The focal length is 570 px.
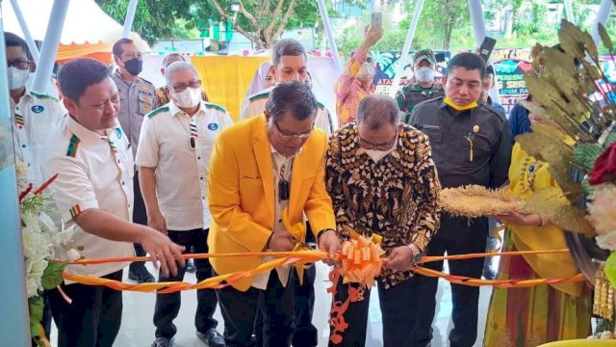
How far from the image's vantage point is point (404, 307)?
2.72m

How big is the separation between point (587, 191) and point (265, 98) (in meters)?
2.34

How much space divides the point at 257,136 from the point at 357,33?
2810 mm

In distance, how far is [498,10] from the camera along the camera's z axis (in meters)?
14.5

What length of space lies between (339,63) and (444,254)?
4.84 m

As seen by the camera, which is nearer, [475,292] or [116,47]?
[475,292]

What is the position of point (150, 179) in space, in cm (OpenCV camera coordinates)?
(-90, 4, 324)

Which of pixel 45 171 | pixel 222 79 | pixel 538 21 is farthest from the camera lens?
pixel 538 21

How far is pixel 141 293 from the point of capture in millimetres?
4340

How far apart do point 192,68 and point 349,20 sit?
24.0 ft

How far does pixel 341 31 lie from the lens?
12289 mm

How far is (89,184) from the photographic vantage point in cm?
228

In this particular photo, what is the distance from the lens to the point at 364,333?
2.76 meters

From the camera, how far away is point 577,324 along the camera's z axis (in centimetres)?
268

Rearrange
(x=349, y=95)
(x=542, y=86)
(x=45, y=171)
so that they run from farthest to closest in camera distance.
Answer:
(x=349, y=95)
(x=45, y=171)
(x=542, y=86)

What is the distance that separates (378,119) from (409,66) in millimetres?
7967

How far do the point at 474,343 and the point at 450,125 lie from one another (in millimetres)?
1341

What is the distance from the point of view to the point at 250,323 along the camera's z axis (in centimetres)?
263

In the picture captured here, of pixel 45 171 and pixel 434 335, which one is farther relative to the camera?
pixel 434 335

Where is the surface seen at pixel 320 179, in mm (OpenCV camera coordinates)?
(58, 28, 2545)

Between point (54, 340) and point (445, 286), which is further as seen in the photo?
point (445, 286)

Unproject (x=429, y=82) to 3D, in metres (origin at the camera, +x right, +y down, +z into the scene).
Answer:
(0.98, -0.73, 4.58)

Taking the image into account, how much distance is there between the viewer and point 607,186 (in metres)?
1.06
